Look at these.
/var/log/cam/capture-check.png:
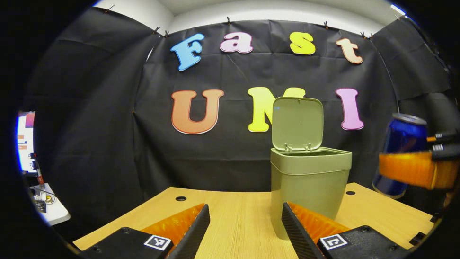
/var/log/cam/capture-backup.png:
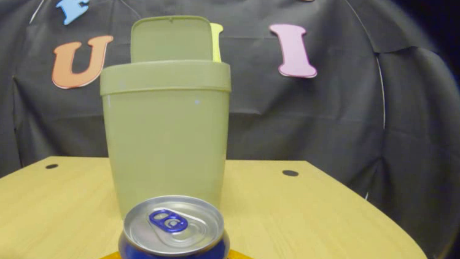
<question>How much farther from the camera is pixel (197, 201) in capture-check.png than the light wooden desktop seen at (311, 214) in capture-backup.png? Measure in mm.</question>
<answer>209</answer>
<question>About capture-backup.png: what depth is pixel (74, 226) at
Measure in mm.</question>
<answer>218</answer>
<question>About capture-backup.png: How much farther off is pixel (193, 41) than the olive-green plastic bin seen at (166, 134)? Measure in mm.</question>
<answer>157</answer>
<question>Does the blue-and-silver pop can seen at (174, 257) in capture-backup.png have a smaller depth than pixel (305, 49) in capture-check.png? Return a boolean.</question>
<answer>True</answer>
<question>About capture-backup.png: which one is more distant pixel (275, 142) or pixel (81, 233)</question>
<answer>pixel (275, 142)</answer>
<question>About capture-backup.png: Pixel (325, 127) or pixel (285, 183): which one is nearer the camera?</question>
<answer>pixel (285, 183)</answer>
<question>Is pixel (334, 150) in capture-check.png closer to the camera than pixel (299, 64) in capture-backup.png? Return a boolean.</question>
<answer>True</answer>
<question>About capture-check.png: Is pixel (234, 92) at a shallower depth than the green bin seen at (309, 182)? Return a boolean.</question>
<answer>False</answer>
